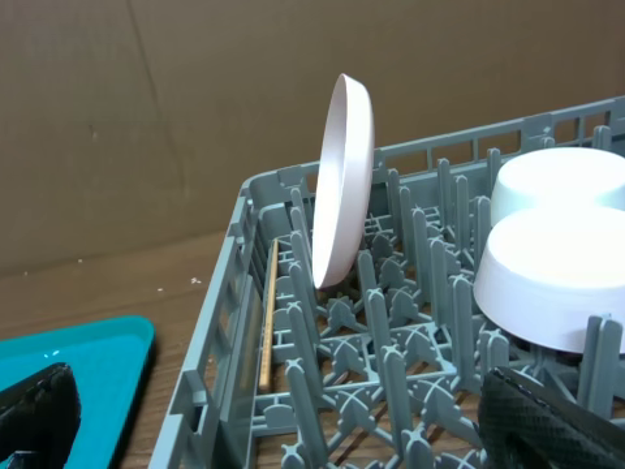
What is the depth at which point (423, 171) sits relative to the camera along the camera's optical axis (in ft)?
1.673

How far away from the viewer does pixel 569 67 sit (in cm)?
57.6

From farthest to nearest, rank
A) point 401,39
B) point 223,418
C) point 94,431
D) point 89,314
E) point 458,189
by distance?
point 401,39
point 89,314
point 458,189
point 94,431
point 223,418

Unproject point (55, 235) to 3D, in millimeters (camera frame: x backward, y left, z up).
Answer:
(-624, 401, -1)

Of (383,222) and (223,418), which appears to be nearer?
(223,418)

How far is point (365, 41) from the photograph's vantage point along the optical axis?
0.537 metres

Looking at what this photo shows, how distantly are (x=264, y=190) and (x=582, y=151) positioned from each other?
1.049ft

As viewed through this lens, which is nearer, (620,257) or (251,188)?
(620,257)

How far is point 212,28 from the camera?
51.3 cm

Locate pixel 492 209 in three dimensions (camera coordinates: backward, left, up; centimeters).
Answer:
(-40.4, -16.5, 2.3)

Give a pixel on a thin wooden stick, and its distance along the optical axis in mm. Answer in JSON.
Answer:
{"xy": [270, 313], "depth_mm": 389}

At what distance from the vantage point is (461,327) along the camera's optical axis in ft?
0.915

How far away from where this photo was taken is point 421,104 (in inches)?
22.80

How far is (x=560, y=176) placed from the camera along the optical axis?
0.362 metres

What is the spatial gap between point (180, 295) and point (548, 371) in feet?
1.227

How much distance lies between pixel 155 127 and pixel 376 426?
472 mm

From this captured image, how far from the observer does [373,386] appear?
0.980 ft
